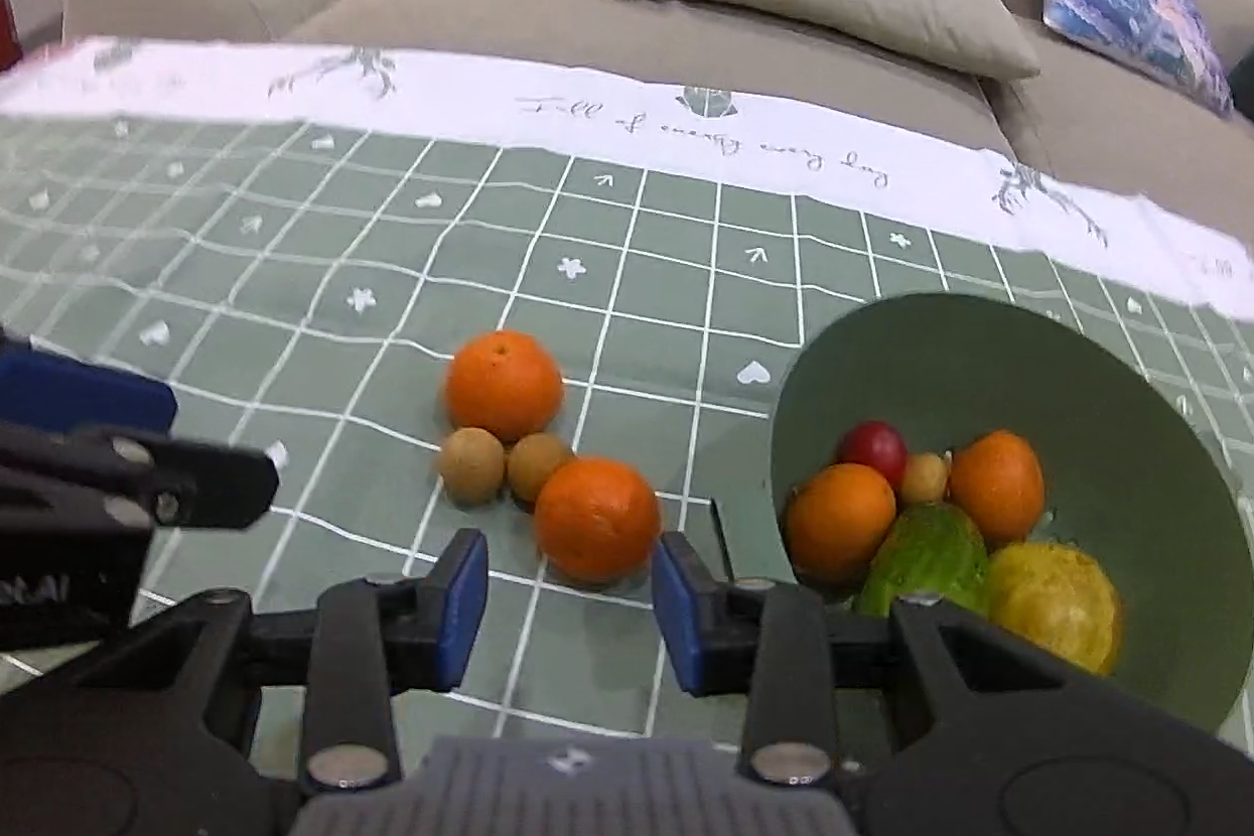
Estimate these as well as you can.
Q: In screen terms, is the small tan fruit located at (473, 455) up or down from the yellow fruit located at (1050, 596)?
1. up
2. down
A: 1.
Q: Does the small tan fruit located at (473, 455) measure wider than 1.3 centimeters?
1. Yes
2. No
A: 1.
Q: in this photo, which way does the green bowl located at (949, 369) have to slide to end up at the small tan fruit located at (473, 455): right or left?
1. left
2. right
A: 1.
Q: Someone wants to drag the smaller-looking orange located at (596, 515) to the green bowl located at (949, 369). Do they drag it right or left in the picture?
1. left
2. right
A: 2.
